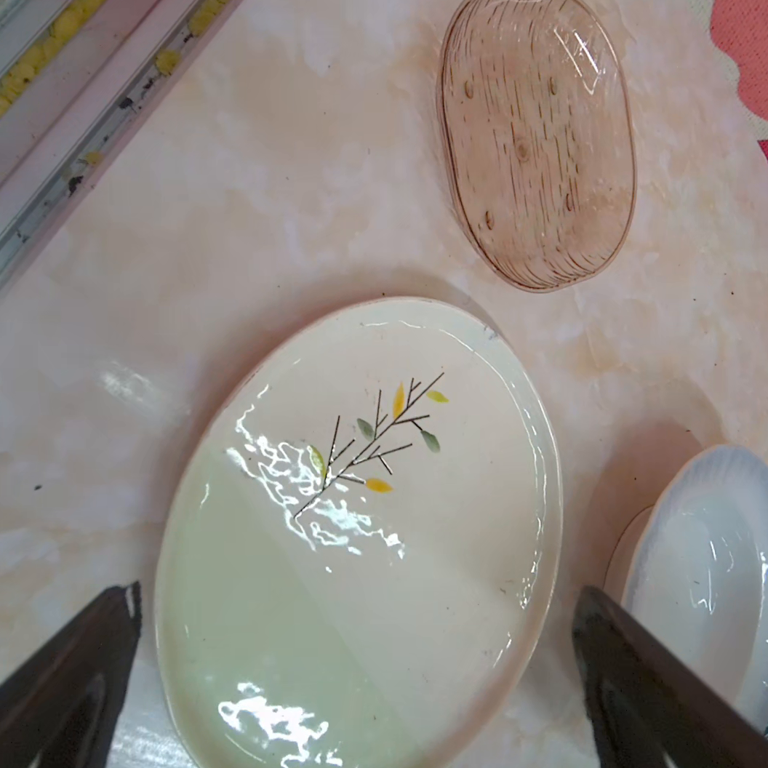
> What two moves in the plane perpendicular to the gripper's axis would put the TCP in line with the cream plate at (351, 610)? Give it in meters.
0.001 metres to the left, 0.117 metres down
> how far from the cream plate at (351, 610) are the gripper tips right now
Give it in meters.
0.143 metres
